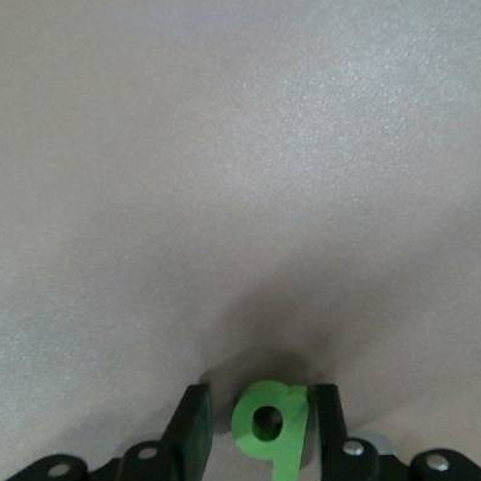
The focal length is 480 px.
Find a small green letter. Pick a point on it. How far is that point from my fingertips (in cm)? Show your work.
Where the fingertips would meet: at (262, 408), depth ≈ 16.4 cm
Small green letter: at (270, 412), depth ≈ 16.0 cm
Ahead = object depth − fingertip depth = 16.0 − 16.4 = -0.4 cm
Right of the fingertips ≈ 0.3 cm
Down from the fingertips ≈ 0.0 cm
Total distance = √(ahead² + right² + down²) = √((-0.4)² + 0.3² + 0.0²) = 0.5 cm
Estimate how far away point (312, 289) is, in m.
0.157
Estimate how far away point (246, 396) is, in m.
0.153
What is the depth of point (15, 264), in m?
0.157
